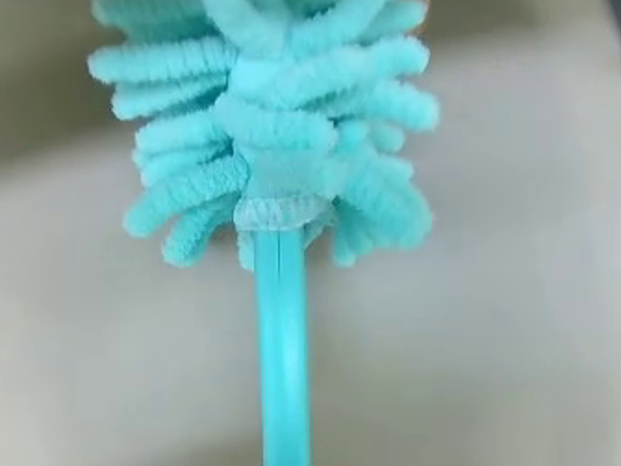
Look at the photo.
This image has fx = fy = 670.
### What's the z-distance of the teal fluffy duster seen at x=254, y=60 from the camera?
About 12.3 centimetres

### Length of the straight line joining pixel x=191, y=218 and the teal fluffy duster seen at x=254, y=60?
About 3.5 centimetres

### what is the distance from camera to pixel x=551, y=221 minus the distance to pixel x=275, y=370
About 7.5 centimetres

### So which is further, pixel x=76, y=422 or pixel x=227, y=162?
Pixel x=76, y=422

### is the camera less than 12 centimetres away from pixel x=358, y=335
No

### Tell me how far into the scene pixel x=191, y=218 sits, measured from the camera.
About 13.5 centimetres

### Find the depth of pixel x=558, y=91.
About 20.2 centimetres

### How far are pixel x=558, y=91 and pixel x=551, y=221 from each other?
About 4.2 centimetres

